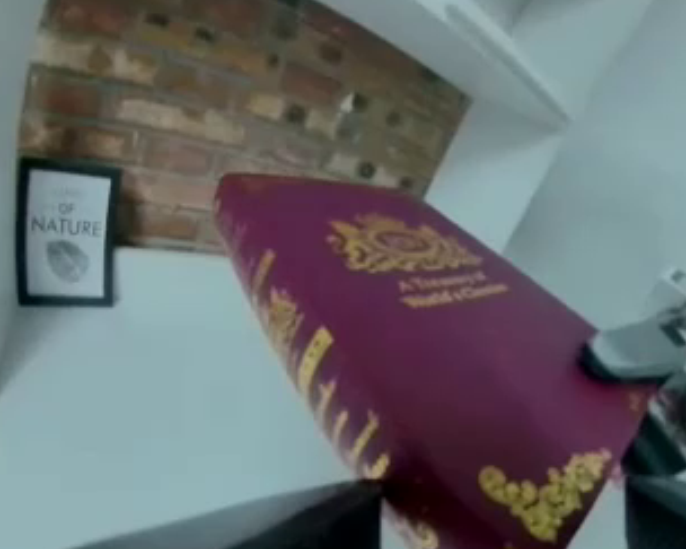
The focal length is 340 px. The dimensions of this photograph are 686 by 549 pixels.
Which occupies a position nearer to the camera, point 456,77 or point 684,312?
point 684,312

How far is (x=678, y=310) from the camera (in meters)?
0.159

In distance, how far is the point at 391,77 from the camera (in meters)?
0.651

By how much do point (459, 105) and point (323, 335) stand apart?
76.7 centimetres

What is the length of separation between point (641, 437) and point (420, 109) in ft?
2.394

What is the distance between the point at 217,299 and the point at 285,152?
290 mm

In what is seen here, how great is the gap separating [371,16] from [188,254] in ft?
1.524

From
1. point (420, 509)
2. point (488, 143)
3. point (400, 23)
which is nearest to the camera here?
point (420, 509)

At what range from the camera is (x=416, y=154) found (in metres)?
0.766

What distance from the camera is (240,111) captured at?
0.604m

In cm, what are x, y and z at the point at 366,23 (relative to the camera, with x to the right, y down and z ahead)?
(0.6, -39.2, 50.4)

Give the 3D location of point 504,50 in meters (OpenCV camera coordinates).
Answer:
(0.170, -0.286, 0.359)

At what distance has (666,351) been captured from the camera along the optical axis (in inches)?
4.82

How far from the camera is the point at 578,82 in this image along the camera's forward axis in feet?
1.442

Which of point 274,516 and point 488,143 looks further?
point 488,143

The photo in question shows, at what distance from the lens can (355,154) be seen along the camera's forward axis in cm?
71.9

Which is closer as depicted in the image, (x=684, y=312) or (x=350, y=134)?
(x=684, y=312)

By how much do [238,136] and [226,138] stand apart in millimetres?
19

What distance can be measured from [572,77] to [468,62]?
190mm

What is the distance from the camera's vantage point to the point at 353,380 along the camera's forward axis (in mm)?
115

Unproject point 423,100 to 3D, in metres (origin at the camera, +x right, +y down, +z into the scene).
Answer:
(0.145, -0.374, 0.697)

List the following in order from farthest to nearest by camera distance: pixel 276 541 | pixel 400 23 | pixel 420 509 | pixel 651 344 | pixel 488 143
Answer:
pixel 488 143, pixel 400 23, pixel 651 344, pixel 420 509, pixel 276 541

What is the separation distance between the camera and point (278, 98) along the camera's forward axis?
61.4 centimetres
